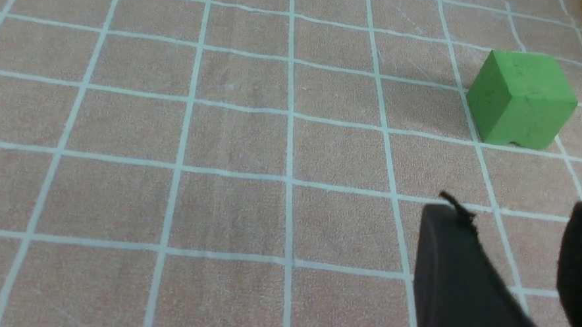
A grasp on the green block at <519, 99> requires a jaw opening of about 5.6 centimetres.
